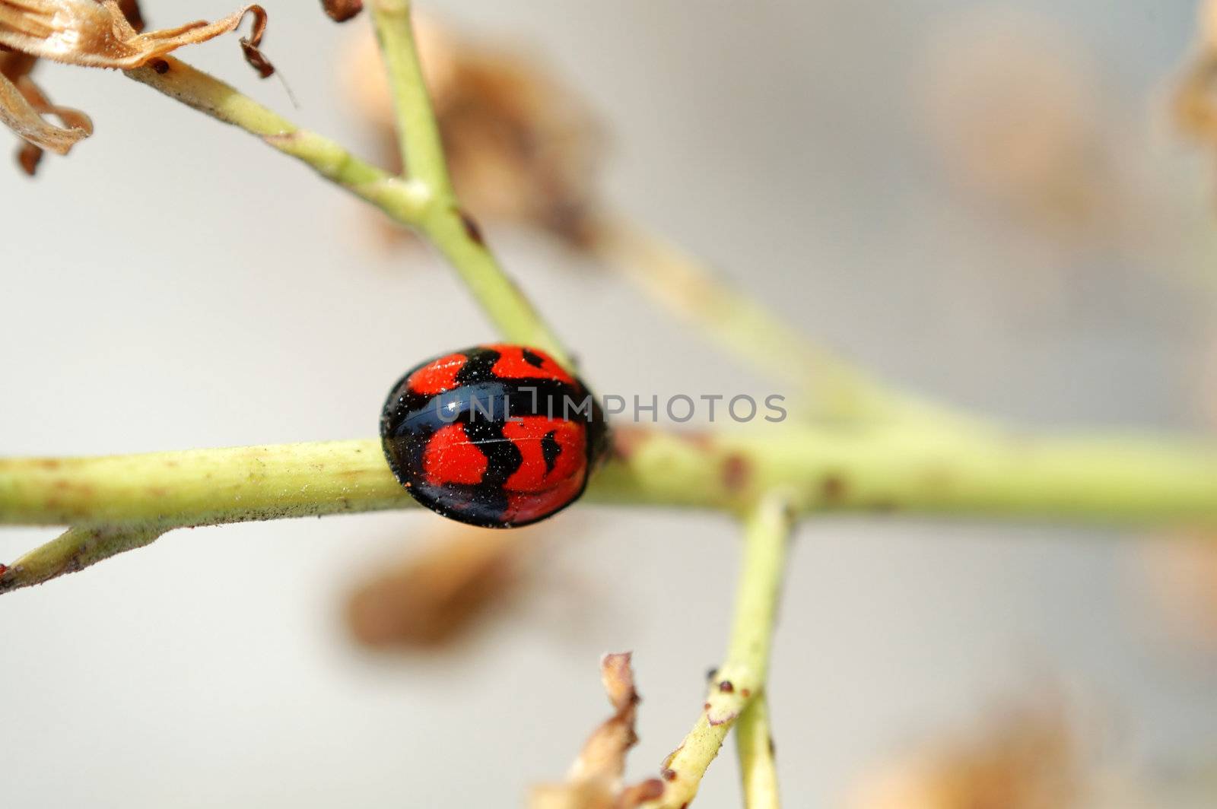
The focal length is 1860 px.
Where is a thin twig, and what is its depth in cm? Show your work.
Location: (375, 190)
Edges: (167, 58), (569, 358)
Span in the image = √((569 − 167)² + (358 − 58)²) = 502 px
True span ≈ 1.2 cm
Depth = focal length × true span / span in the image = 1860 × 1.2 / 502 = 4.4 cm
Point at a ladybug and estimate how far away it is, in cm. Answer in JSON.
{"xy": [493, 435], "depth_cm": 4.4}
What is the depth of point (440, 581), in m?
0.062
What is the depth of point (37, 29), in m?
0.042
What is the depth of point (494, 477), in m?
0.044
